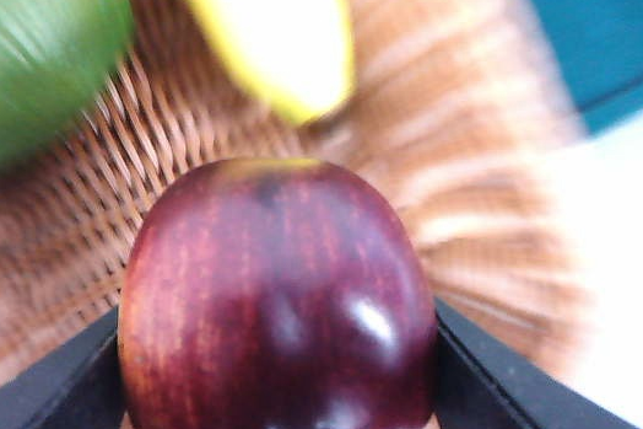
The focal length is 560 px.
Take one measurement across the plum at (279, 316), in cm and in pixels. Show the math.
Real span ≈ 5.5 cm
Opposite edges: (119, 316), (435, 316)
Apparent span = 435 − 119 = 316 px
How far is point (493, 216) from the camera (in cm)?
16.3
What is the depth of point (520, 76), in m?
0.142
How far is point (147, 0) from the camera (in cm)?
18.4
